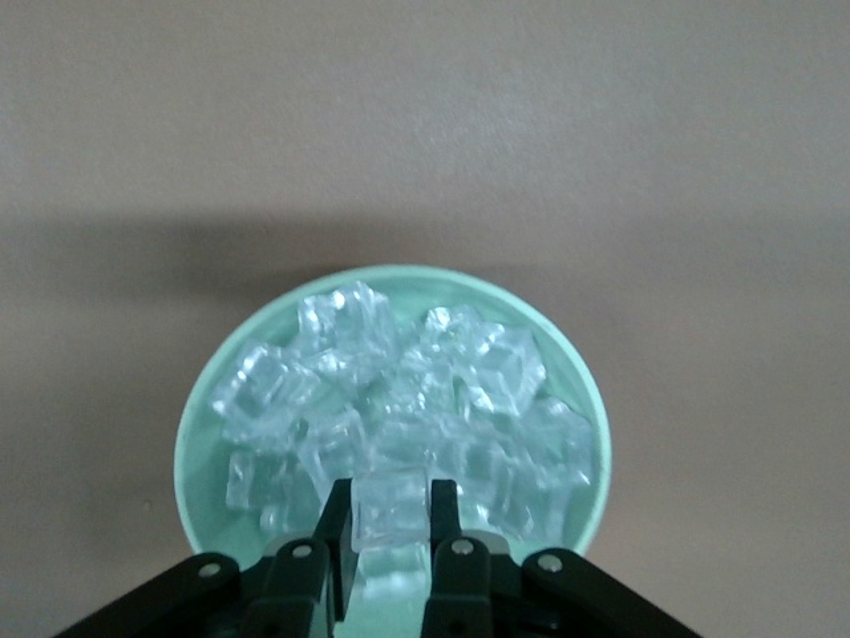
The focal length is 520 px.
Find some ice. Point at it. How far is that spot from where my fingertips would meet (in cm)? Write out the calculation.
Where the fingertips would meet: pixel (394, 508), depth ~ 16.4 cm
Ice: pixel (391, 497), depth ~ 14.6 cm
Forward = object depth - fingertip depth = 14.6 - 16.4 = -1.8 cm
Right of the fingertips ~ 0.0 cm
Down from the fingertips ~ -1.0 cm
Total distance = sqrt(forward**2 + right**2 + down**2) = sqrt((-1.8)**2 + 0.0**2 + (-1.0)**2) = 2.1 cm
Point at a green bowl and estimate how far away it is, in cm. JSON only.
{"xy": [415, 289], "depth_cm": 16.1}
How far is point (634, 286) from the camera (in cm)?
20.6
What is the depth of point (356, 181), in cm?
18.7
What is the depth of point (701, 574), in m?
0.244
